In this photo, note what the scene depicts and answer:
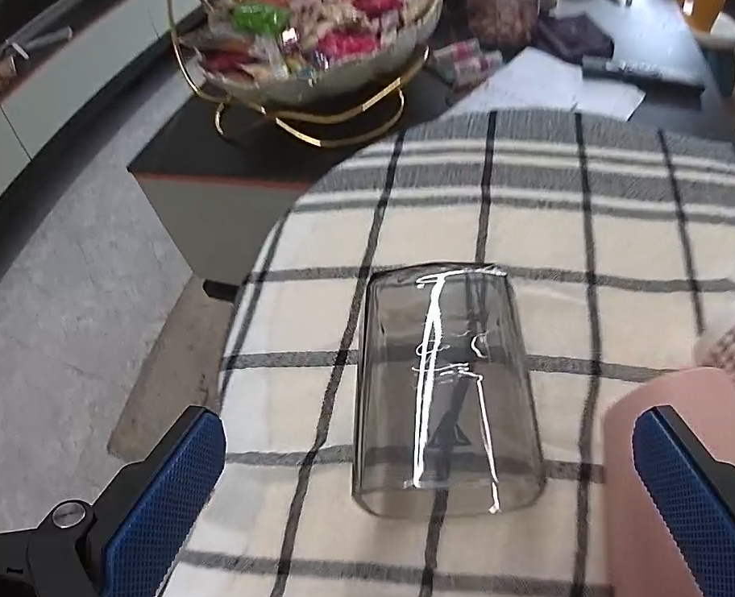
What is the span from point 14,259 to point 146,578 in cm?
147.5

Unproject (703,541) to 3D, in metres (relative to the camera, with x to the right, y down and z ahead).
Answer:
(0.057, 0.045, 0.065)

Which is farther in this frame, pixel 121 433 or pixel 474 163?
pixel 121 433

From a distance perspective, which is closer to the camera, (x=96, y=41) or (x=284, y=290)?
(x=284, y=290)

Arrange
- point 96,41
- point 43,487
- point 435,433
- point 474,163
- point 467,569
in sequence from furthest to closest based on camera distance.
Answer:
point 96,41, point 43,487, point 474,163, point 435,433, point 467,569

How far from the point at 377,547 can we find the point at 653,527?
0.108 meters

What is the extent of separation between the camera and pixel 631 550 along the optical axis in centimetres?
13.5

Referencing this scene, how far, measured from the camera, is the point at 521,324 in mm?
234

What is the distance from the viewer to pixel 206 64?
18.08 inches

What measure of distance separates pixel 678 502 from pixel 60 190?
1635 mm

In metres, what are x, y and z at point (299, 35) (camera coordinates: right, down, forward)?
(-0.078, -0.272, 0.463)

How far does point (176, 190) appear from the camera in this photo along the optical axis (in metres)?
0.537

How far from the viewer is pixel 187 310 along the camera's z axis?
0.937 m

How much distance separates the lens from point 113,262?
106.8 centimetres

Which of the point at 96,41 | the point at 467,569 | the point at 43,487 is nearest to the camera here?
the point at 467,569

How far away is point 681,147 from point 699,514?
30.7 cm

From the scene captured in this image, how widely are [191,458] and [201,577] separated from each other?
0.137m

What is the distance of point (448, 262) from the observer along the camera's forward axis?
10.34 inches

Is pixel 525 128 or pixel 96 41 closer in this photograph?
pixel 525 128

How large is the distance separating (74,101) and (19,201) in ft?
1.110

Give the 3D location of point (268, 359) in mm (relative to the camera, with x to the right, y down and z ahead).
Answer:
(-50, 31, 248)

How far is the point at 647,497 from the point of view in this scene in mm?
137

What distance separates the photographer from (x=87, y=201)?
4.061 ft
